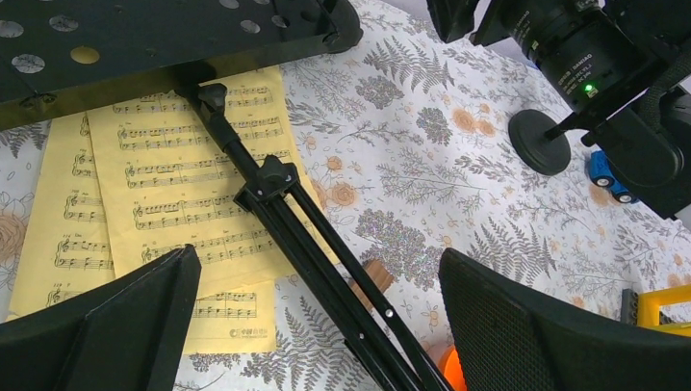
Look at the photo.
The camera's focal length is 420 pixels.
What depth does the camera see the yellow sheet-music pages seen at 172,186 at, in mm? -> Estimated at 386 millimetres.
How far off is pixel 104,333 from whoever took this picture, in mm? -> Depth: 82 millimetres.
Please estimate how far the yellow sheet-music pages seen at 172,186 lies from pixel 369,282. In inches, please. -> Straight line: 8.1 inches.
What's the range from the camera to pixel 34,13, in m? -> The depth is 0.345 metres.
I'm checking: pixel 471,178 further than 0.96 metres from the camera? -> no
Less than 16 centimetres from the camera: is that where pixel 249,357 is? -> no
